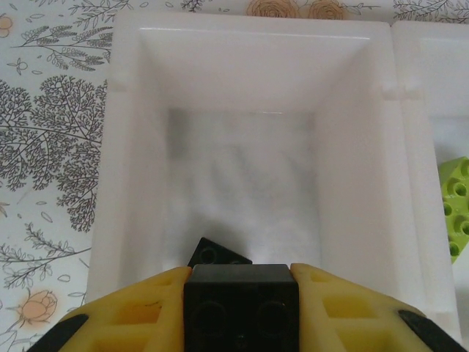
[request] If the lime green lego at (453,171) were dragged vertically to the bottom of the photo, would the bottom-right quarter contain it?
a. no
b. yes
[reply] b
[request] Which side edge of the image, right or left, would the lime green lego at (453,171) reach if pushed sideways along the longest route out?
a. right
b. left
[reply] b
